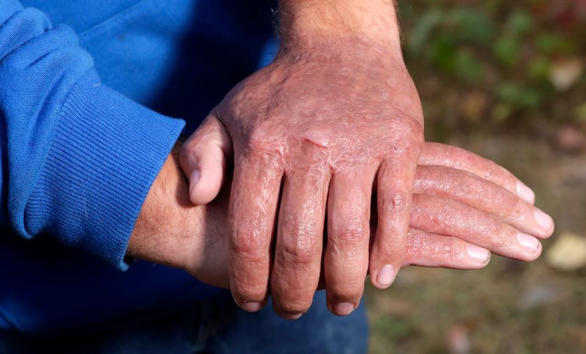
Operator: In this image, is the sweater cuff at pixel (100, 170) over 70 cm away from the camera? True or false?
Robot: false
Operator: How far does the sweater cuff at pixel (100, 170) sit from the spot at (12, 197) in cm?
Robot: 4.8 cm
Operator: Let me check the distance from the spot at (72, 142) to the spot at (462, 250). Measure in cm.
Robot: 22.4 cm
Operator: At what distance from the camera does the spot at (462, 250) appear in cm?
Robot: 53.5 cm
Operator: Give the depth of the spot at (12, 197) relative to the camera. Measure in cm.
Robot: 50.2 cm
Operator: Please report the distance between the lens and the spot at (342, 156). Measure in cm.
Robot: 50.3 cm
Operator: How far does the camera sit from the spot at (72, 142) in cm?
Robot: 50.9 cm
